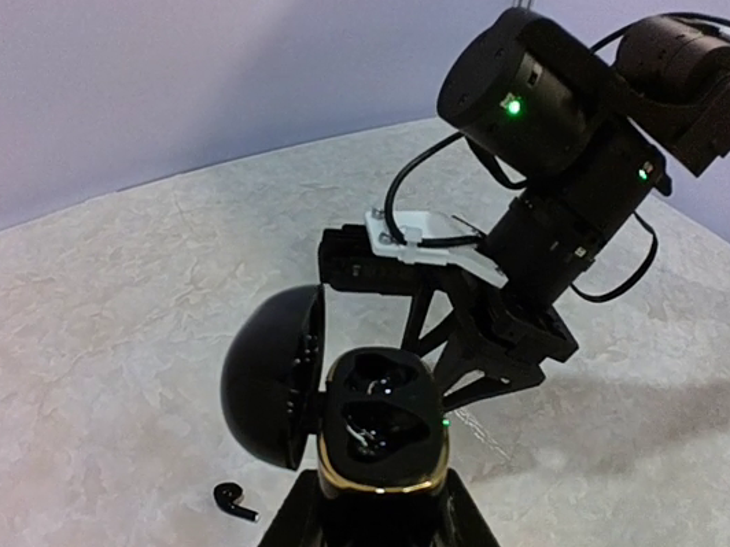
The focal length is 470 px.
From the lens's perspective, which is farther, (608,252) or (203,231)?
(608,252)

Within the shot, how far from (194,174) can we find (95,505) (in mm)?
425

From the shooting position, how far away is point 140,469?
0.879 feet

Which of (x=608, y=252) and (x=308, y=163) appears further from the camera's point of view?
(x=308, y=163)

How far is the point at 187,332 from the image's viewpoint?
365mm

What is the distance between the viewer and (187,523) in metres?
0.247

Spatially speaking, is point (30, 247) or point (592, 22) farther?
point (592, 22)

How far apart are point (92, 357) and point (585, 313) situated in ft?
1.501

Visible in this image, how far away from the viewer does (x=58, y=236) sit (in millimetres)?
434

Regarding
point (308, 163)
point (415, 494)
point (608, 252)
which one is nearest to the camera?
point (415, 494)

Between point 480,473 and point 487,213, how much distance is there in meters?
0.354

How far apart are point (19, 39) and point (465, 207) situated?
1.830 ft

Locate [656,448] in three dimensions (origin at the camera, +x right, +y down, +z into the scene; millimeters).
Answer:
(239, 148, 317)

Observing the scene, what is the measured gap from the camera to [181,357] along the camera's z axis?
345 millimetres

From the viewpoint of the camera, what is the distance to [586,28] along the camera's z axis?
74.0 cm

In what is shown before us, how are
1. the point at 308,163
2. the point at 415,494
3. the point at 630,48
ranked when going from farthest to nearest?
1. the point at 308,163
2. the point at 630,48
3. the point at 415,494

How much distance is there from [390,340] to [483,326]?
0.158 m

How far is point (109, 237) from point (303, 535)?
0.461 metres

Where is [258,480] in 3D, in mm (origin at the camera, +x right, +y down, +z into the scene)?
(-69, 134, 278)

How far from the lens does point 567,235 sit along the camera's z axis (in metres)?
0.228

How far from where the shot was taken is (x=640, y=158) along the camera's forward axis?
204mm

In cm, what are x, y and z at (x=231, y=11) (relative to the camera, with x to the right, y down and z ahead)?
(-16.5, -31.6, 49.1)

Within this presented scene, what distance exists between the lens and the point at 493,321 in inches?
9.03
